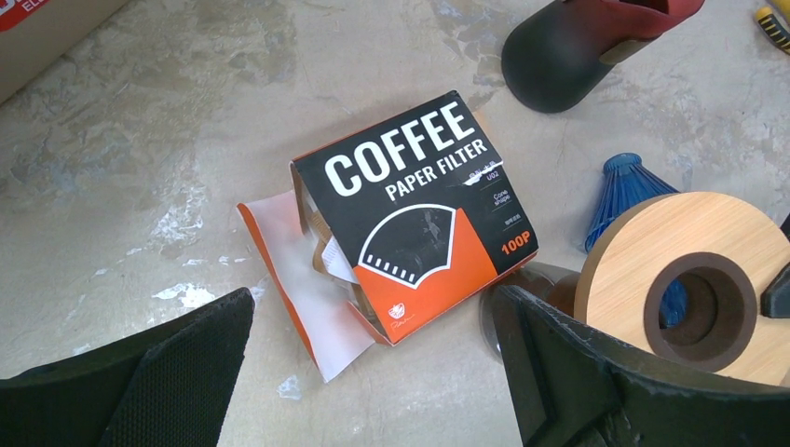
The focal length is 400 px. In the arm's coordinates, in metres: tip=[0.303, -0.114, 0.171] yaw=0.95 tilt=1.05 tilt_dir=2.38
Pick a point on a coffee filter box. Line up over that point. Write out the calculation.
Coffee filter box: pixel (396, 230)
Where the gripper would land: (339, 298)
Gap right in the image ≈ 0.031 m
Gap up in the image ≈ 0.043 m
Image right, in the arm's axes = (cos(yaw), sin(yaw)) = (cos(0.95), sin(0.95)) = (0.582, 0.813)
Image up, in the arm's axes = (-sin(yaw), cos(yaw)) = (-0.813, 0.582)
Move = gap right × image right + gap up × image up = 0.031 × (0.582, 0.813) + 0.043 × (-0.813, 0.582) = (-0.017, 0.050) m
New position = tip + move = (0.303, -0.114) + (-0.017, 0.050) = (0.286, -0.064) m
Distance to move = √((-0.017)² + 0.050²) = 0.053 m
Already lined up (within 0.02 m)? 0.053 ≥ 0.02, so no
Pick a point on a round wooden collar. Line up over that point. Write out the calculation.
Round wooden collar: pixel (695, 237)
Where the gripper would land: (339, 298)
Gap right in the image ≈ 0.156 m
Gap up in the image ≈ 0.028 m
Image right, in the arm's axes = (cos(yaw), sin(yaw)) = (cos(0.95), sin(0.95)) = (0.582, 0.813)
Image up, in the arm's axes = (-sin(yaw), cos(yaw)) = (-0.813, 0.582)
Move = gap right × image right + gap up × image up = 0.156 × (0.582, 0.813) + 0.028 × (-0.813, 0.582) = (0.068, 0.143) m
New position = tip + move = (0.303, -0.114) + (0.068, 0.143) = (0.371, 0.029) m
Distance to move = √(0.068² + 0.143²) = 0.158 m
Already lined up (within 0.02 m)? 0.158 ≥ 0.02, so no
